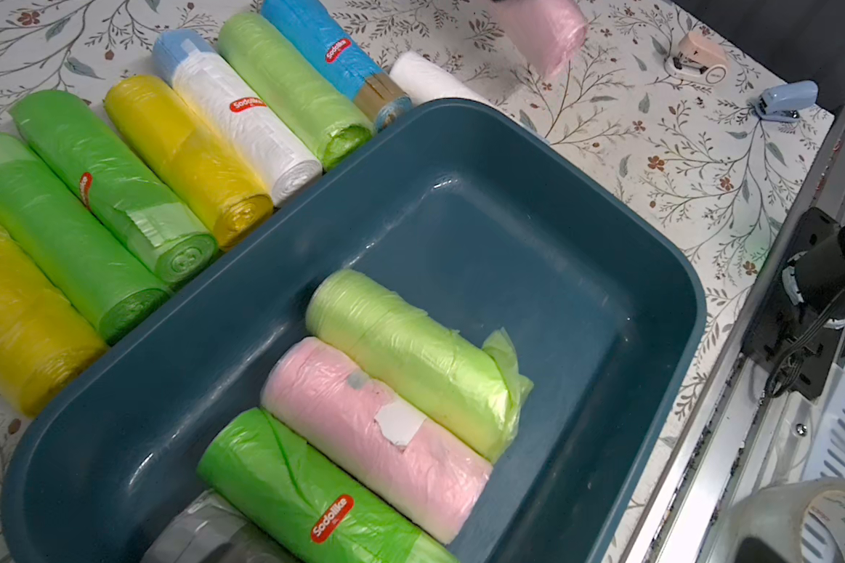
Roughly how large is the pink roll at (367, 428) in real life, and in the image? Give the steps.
True size ≈ 12.9 cm
Opposite edges: (280, 361), (472, 508)
Apparent size = √((472 - 280)² + (508 - 361)²) = 242 px
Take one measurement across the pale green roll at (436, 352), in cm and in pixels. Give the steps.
True size ≈ 13.9 cm
Opposite edges: (330, 276), (520, 412)
Apparent size = √((520 - 330)² + (412 - 276)²) = 234 px
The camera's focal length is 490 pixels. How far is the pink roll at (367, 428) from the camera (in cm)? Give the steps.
Depth = focal length · true size / apparent size = 490 · 12.9 / 242 = 26.1 cm
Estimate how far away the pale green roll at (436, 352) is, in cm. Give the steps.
Depth = focal length · true size / apparent size = 490 · 13.9 / 234 = 29.1 cm
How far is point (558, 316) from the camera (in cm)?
38.2
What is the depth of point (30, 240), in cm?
28.6
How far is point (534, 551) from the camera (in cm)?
29.1
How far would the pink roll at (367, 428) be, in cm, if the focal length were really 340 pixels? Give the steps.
Depth = focal length · true size / apparent size = 340 · 12.9 / 242 = 18.1 cm
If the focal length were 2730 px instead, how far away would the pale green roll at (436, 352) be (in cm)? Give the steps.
Depth = focal length · true size / apparent size = 2730 · 13.9 / 234 = 162.2 cm
